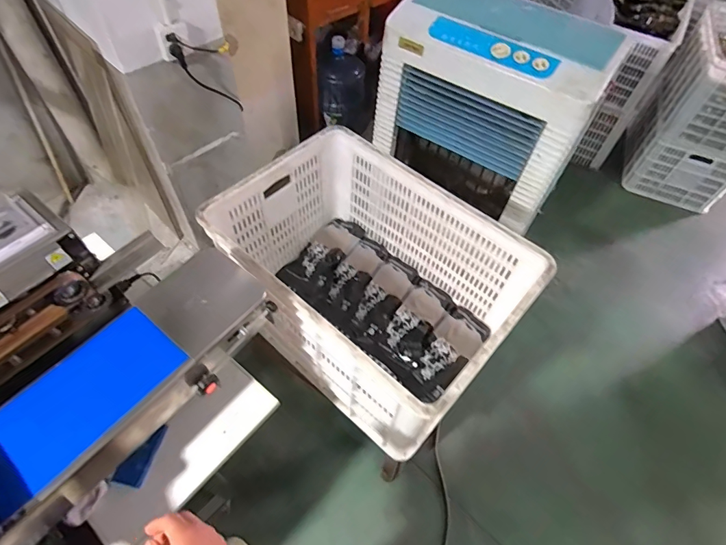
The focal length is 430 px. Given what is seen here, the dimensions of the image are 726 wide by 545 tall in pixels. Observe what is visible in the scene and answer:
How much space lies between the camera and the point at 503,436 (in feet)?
4.73

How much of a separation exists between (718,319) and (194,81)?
2209mm

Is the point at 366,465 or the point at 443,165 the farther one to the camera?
the point at 443,165

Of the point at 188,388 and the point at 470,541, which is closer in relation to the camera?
the point at 188,388

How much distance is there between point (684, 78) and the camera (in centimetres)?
197.2

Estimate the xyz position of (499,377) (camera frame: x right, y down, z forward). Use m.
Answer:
(0.484, 0.372, 1.504)

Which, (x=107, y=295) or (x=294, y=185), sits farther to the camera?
(x=294, y=185)

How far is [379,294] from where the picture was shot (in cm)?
112.5

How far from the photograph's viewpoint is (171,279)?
27.48 inches

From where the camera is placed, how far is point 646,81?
1.89 m

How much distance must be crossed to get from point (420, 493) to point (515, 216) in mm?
932

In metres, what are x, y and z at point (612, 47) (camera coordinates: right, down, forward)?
(0.684, -0.617, 1.165)

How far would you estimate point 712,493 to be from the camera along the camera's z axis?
1.50m

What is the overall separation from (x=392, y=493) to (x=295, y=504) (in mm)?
296

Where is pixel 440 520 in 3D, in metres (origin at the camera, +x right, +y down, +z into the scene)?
(0.236, 0.750, 1.288)

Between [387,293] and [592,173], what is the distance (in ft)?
5.85

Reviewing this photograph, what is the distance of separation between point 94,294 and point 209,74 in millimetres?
939

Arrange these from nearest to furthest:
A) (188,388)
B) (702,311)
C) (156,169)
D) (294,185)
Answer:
(188,388) < (294,185) < (156,169) < (702,311)

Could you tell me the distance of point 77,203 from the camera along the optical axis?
189.3cm

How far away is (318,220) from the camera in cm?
122.2

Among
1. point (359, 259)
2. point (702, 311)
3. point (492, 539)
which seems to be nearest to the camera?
point (359, 259)

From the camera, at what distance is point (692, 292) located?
1880 millimetres

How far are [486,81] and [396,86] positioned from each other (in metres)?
0.29
